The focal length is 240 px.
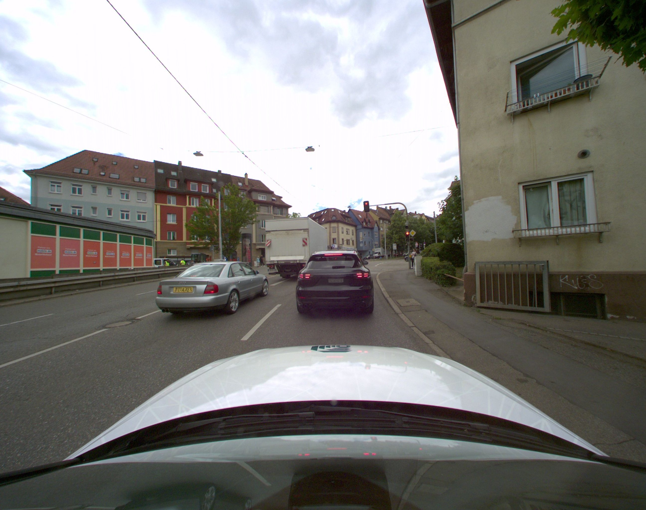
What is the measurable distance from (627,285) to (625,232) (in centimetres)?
104

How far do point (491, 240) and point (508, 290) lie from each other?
49.3 inches

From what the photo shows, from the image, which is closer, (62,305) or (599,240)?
(599,240)

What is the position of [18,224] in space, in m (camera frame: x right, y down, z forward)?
(-13.49, -1.26, 10.54)

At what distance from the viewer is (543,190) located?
5.68 m

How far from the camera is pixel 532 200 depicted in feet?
18.9

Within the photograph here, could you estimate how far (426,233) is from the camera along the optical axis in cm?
6806

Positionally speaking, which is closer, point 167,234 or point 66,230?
point 66,230

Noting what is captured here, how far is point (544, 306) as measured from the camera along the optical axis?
5.30 metres

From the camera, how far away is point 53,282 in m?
10.2

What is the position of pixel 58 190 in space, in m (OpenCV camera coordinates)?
(-40.16, -9.22, 36.04)

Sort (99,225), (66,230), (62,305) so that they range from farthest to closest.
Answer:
(99,225) > (66,230) > (62,305)

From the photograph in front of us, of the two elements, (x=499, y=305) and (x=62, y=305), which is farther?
(x=62, y=305)

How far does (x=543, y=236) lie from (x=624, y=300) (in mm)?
1753

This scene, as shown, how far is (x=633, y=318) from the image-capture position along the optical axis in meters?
4.66

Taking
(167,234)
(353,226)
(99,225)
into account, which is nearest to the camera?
(99,225)

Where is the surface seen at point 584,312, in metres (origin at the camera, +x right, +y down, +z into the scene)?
(5.51, 1.24, 5.18)

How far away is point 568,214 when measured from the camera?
5379 millimetres

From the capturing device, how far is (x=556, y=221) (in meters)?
5.41

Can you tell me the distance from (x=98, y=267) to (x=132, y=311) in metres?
10.8

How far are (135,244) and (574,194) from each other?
73.4 ft

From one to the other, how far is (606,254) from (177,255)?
51.9 metres

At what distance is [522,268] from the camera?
571 centimetres
